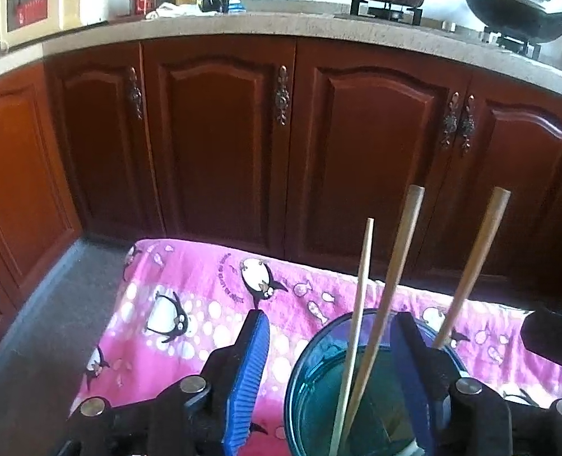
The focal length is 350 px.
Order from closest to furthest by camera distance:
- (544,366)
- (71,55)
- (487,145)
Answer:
1. (544,366)
2. (487,145)
3. (71,55)

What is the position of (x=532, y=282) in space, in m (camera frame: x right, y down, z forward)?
(0.822, 0.179, 0.912)

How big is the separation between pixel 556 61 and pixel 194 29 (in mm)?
1309

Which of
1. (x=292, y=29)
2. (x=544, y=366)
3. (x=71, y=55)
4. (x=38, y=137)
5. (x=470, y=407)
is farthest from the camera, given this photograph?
(x=38, y=137)

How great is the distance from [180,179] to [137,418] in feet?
3.07

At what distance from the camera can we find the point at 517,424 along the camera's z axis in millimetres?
59

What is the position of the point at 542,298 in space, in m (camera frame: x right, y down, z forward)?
(0.913, 0.247, 0.943)

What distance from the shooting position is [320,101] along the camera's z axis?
0.75 metres

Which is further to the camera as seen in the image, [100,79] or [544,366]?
[100,79]

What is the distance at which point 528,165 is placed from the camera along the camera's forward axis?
0.71 m

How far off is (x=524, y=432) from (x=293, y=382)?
0.433 feet

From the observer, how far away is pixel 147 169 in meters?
0.95

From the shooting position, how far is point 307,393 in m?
0.19

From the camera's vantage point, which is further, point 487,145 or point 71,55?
point 71,55

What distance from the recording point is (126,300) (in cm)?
35.3

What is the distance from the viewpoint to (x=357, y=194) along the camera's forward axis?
87.4 cm

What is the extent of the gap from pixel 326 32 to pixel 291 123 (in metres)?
0.24

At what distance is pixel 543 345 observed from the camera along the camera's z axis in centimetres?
9.9

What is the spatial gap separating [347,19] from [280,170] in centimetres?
40.9

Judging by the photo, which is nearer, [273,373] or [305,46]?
[273,373]

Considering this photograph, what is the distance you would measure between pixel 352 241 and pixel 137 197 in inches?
26.41

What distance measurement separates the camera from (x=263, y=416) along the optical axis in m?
0.27

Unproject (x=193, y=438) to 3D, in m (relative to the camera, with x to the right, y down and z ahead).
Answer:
(-0.021, 0.047, 0.066)
